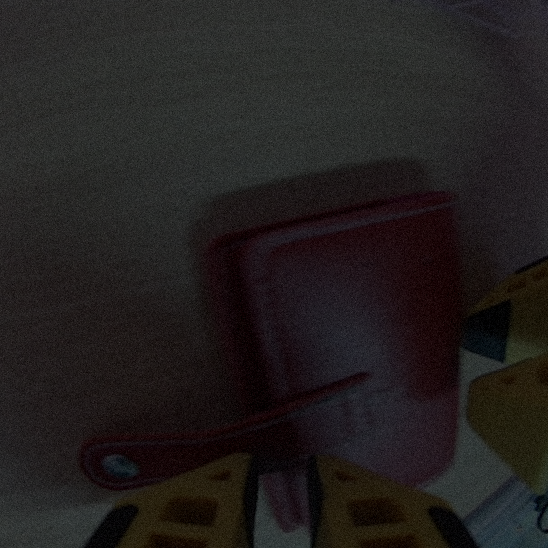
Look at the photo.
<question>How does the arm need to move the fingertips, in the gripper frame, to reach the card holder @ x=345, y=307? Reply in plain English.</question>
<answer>Roughly 1.5 cm to the right, 3.6 cm up and 2.2 cm forward.</answer>
